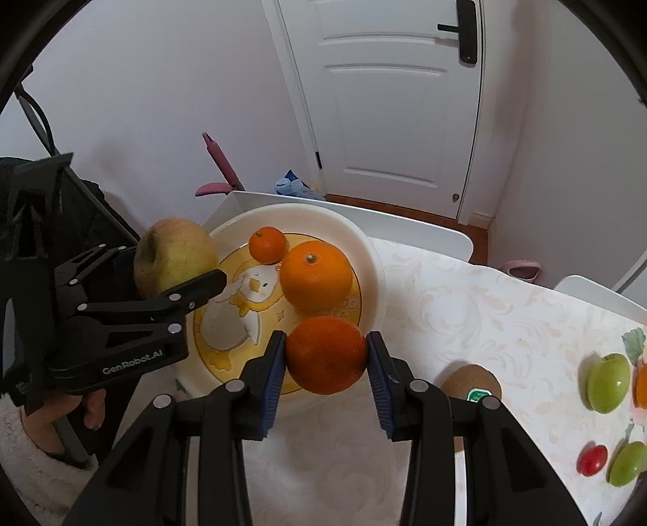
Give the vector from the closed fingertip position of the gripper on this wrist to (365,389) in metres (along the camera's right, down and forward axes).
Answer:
(0.029, 0.046, 0.037)

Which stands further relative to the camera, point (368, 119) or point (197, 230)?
point (368, 119)

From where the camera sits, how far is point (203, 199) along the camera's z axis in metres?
0.721

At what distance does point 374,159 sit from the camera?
1079 millimetres

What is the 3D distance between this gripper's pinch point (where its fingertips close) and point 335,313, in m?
0.068

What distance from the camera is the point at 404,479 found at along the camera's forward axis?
12.3cm

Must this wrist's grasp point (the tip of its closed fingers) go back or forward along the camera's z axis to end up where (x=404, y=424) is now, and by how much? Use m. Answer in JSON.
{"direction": "back", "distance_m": 0.067}

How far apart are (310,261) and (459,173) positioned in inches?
42.07

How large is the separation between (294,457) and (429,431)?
0.137 m

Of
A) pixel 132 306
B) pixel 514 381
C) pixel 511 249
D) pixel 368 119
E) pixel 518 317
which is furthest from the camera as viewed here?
pixel 368 119

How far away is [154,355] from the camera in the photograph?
0.293 ft

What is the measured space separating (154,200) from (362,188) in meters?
1.023

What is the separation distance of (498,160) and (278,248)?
3.436 ft

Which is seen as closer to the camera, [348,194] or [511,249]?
[511,249]

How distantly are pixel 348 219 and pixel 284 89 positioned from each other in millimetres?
1015

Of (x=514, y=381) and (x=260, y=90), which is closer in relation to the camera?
(x=514, y=381)

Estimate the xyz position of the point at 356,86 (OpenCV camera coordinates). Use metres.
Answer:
(0.130, -0.767, 0.783)

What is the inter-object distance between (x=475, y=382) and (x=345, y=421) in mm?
93

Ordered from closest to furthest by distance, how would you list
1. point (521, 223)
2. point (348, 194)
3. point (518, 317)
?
point (518, 317), point (521, 223), point (348, 194)

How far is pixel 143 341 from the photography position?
8.6cm

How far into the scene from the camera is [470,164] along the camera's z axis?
85.9 centimetres

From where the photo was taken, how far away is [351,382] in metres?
0.102

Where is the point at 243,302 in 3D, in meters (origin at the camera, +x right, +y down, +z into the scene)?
(-0.074, 0.024, 0.217)

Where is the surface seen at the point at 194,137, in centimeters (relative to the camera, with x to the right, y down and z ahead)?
(-39.8, -42.3, 59.5)

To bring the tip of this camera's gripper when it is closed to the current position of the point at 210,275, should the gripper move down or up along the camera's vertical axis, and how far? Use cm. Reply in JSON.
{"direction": "up", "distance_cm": 3.7}

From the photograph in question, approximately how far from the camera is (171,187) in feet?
1.944

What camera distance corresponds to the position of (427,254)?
21.2cm
